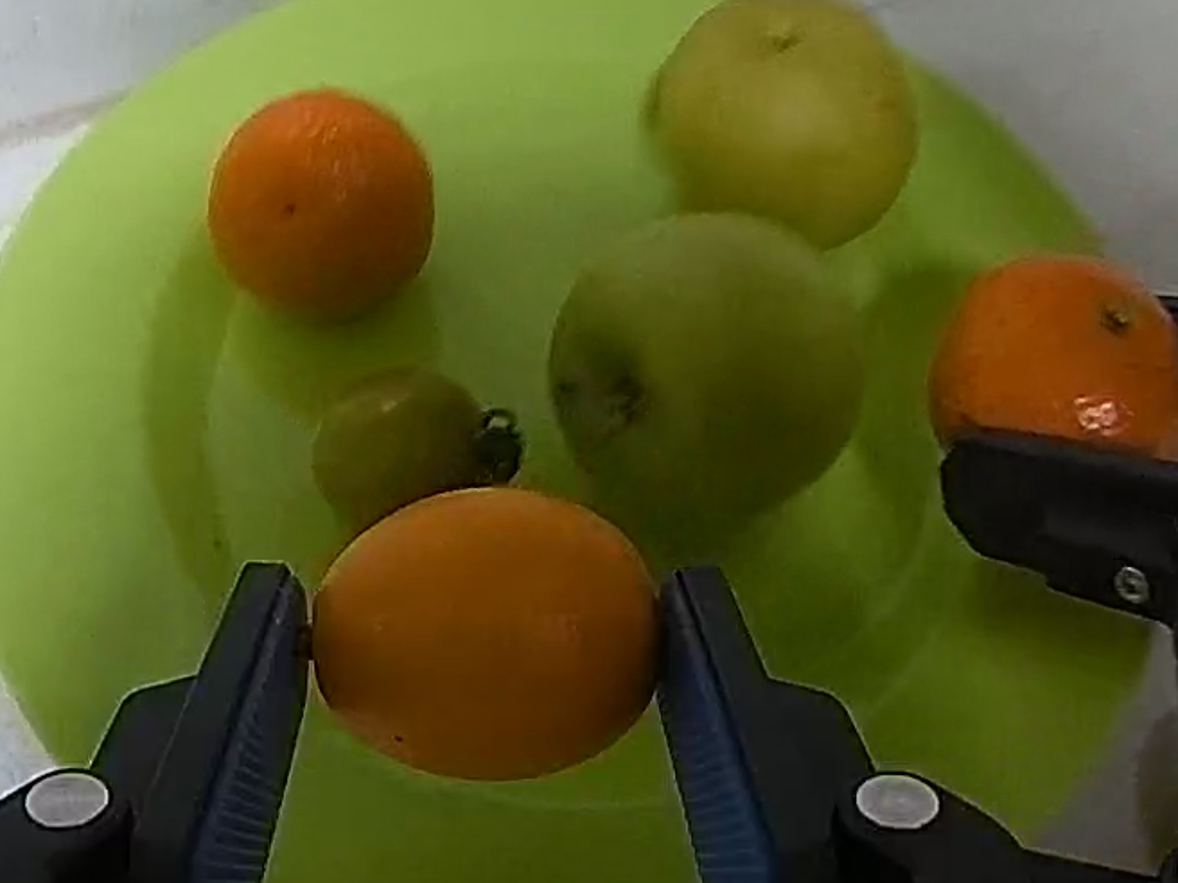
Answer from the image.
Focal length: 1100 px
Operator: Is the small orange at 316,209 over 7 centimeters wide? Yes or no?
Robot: No.
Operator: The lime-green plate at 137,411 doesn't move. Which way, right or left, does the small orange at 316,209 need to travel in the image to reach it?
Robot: Left.
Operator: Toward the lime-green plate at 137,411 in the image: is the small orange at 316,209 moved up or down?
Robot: Down.
